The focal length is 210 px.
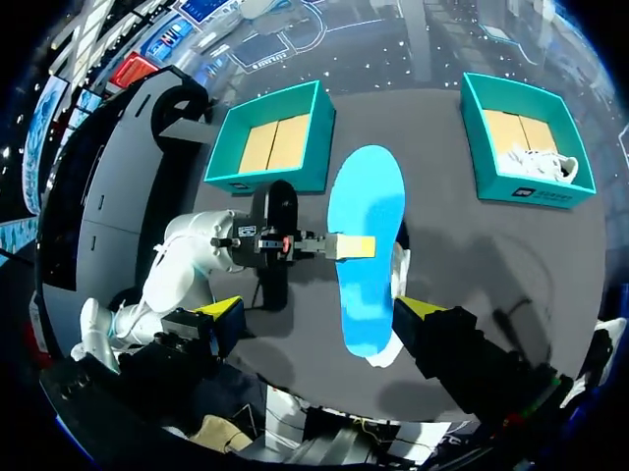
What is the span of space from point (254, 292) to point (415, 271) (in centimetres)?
45.8

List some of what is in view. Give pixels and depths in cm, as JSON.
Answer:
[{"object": "insole", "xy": [368, 294], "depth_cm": 21.3}, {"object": "shoe", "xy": [398, 265], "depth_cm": 36.7}]

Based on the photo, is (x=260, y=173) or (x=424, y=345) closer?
(x=424, y=345)

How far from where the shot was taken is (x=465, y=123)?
41.9 cm

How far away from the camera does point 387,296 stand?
207mm

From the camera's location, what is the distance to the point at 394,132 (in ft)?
1.690

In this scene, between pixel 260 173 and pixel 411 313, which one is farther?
pixel 260 173

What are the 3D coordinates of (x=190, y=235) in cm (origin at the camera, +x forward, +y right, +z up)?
(27.9, -19.9, -1.5)

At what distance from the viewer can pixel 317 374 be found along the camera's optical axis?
46.2cm

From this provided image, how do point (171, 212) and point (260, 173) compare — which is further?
point (171, 212)

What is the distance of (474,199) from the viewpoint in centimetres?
39.9

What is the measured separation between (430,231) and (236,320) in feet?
1.500

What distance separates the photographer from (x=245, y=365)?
0.551 metres

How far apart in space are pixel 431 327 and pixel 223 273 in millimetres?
711

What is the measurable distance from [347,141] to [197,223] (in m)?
0.461

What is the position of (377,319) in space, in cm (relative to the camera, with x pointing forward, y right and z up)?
(20.8, 6.5, -10.3)

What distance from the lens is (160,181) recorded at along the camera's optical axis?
1.943 m

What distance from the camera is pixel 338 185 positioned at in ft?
0.807
